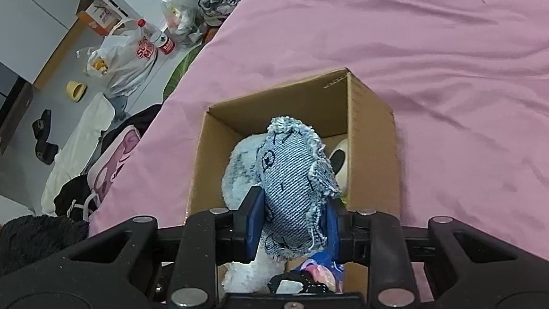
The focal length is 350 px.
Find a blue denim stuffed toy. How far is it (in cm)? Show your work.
Position in the image: (292, 167)
Endpoints: (290, 117), (305, 254)
Size in the image = √((305 - 290)² + (254 - 117)²) = 138 px
Physical size ≈ 5.6 cm
Distance = focal length × physical size / size in the image = 350 × 5.6 / 138 = 14.2 cm
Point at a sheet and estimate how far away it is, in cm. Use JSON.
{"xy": [500, 13], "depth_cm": 32.0}
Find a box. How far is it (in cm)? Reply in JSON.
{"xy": [334, 103], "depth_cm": 29.3}
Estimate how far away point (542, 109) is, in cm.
25.2
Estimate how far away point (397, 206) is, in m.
0.26
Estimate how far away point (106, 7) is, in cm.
155.5
